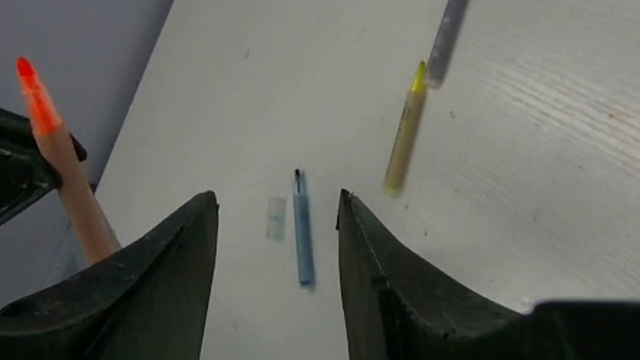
Q: How far in front of the tool tip does the pale blue pen cap sit along the tool axis, ignoring sideways offset (cm)? Just the number.
A: 19.6
Q: Determine how far the end effector tips are from the orange pen at pixel 58,153. Measure in cm. Just the number.
A: 9.3
Q: Where does the yellow pen at pixel 404,126 sit laterally compared with the fingertips (cm)? Just the number. Count right as positive.
A: +8.7
Q: How far does the arm still need to advance before the fingertips are even with the grey-purple pen at pixel 455,10 (cm)? Just the number.
A: 26.2
Q: is the grey-purple pen at pixel 455,10 left of the jaws
True or false?
A: false
Q: Would the hand remain short of the yellow pen at pixel 404,126 following a 29 cm forward move along its axis? True or false?
A: false
